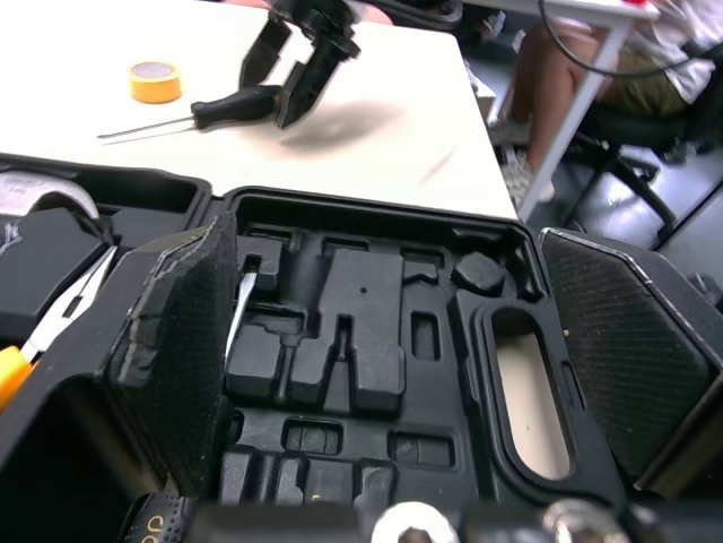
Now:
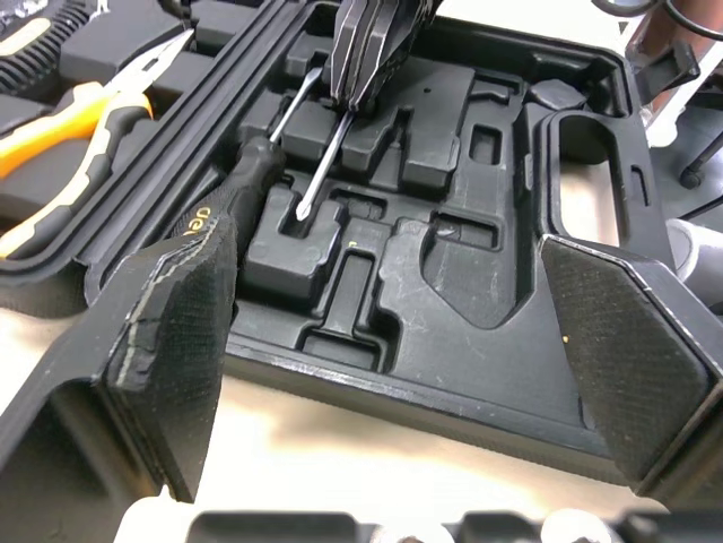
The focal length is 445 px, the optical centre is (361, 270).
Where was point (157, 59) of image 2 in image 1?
[80, 296]
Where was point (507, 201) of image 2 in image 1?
[457, 405]
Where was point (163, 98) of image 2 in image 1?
hidden
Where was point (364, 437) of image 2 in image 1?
out of view
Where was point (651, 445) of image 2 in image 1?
on the gripper
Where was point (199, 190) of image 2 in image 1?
hidden
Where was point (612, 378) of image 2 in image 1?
on the gripper
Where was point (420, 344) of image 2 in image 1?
out of view
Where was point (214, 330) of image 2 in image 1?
on the gripper
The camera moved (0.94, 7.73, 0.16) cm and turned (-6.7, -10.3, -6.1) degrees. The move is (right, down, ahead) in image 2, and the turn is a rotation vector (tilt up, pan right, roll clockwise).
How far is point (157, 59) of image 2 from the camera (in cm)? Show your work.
Match in image 1: (80, 296)
Lens distortion: small
Corrected for the turn = (80, 296) rotated by (6.7, 10.3, 6.1) degrees = (182, 220)
Parallax in y = 220 − 59 = 161 px
Pixels from centre = 220 − 270 = -50 px
Depth = (focal length × move down − pixels from centre × move ahead) / parallax = (445 × 7.73 − (-50) × 0.16) / 161 = (3439.85 − (-8)) / 161 = 3447.85 / 161 = 21.4 cm
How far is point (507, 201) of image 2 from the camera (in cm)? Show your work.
Match in image 1: (457, 405)
Lens distortion: small
Corrected for the turn = (457, 405) rotated by (6.7, 10.3, 6.1) degrees = (528, 369)
Parallax in y = 369 − 201 = 168 px
Pixels from centre = 369 − 270 = 99 px
Depth = (focal length × move down − pixels from centre × move ahead) / parallax = (445 × 7.73 − 99 × 0.16) / 168 = (3439.85 − 15.84) / 168 = 3424.01 / 168 = 20.4 cm
